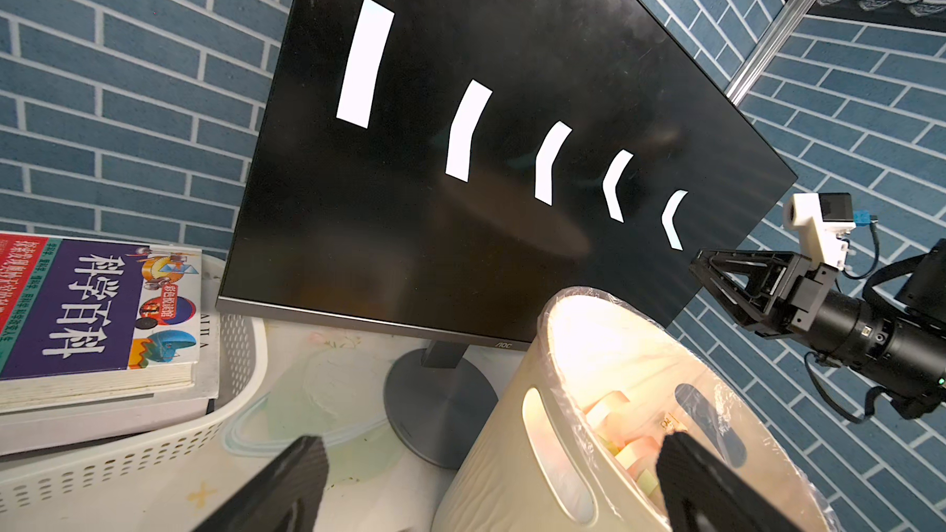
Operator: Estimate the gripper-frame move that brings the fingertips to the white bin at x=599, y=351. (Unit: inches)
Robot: Right 5.0in, down 8.2in, forward 10.0in
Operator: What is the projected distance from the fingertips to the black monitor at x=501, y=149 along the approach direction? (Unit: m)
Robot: Roughly 0.252m
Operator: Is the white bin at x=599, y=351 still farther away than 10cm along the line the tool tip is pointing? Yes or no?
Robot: Yes
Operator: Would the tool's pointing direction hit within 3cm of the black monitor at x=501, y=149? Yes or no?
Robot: Yes
